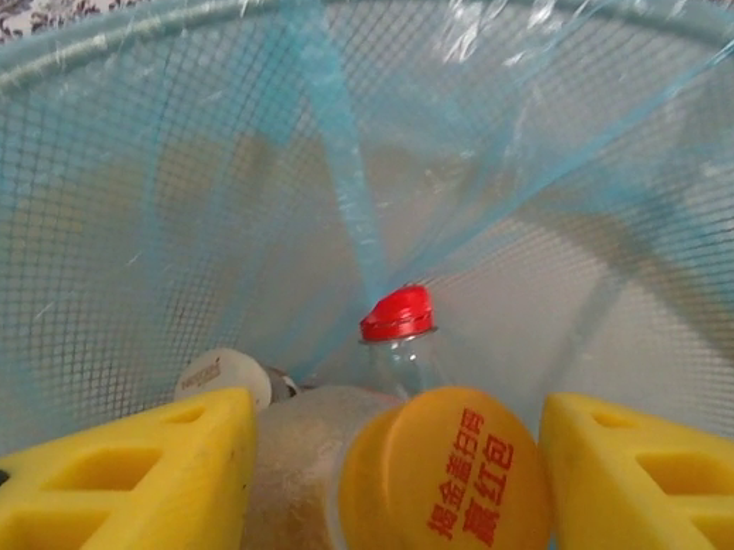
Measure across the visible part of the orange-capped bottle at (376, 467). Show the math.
Actual size: about 4.6 cm
Opposite edges: (256, 467), (543, 467)
Size in pixels = 543 - 256 = 287 px
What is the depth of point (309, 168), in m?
0.17
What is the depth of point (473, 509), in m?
0.07
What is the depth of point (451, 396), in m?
0.08
